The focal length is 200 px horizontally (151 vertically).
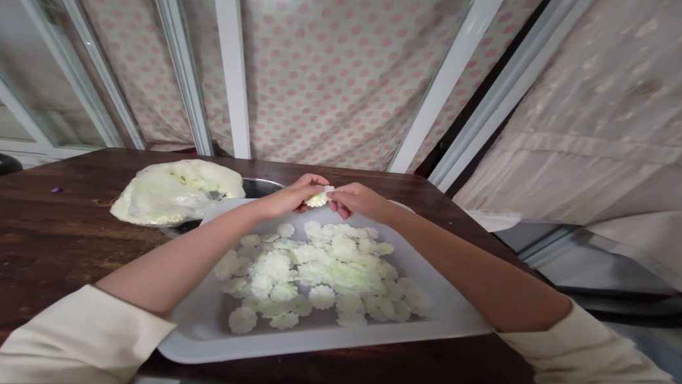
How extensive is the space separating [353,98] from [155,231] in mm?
723

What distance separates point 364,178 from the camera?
73.0 cm

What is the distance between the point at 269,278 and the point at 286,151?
660 millimetres

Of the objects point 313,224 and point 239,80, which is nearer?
point 313,224

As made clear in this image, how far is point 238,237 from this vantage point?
0.225 metres

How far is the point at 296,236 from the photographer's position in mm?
382

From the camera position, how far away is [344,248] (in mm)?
347

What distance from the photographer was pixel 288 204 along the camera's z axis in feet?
0.851

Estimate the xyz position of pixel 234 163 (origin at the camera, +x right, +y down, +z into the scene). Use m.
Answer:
(-0.418, -0.151, 0.744)

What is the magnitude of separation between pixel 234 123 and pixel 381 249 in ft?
2.138

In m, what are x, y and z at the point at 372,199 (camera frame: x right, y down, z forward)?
(0.041, 0.013, 0.290)

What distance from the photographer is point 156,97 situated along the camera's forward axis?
22.99 inches

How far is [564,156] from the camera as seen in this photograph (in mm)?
801

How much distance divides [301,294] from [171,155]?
33.19 inches

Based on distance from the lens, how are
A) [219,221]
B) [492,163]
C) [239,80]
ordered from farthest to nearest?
1. [492,163]
2. [239,80]
3. [219,221]

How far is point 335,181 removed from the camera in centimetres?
68.0

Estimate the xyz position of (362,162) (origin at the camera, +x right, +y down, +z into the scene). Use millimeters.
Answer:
(83, -160, 870)

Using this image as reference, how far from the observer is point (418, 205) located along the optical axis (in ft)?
1.932

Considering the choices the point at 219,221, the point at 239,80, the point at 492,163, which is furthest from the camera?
the point at 492,163

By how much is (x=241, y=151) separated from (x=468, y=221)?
748 millimetres

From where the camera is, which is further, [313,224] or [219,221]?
[313,224]

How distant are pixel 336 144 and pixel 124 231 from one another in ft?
2.276

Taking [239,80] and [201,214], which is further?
[239,80]
